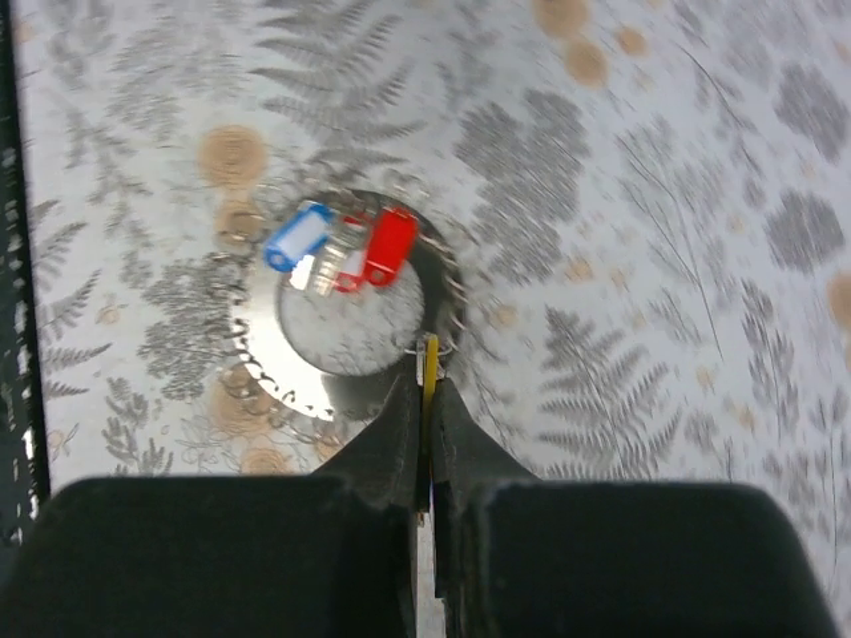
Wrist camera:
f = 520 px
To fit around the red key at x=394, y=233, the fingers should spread 2.4cm.
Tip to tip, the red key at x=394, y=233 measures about 4.9cm.
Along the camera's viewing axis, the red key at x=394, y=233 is 31.2cm out.
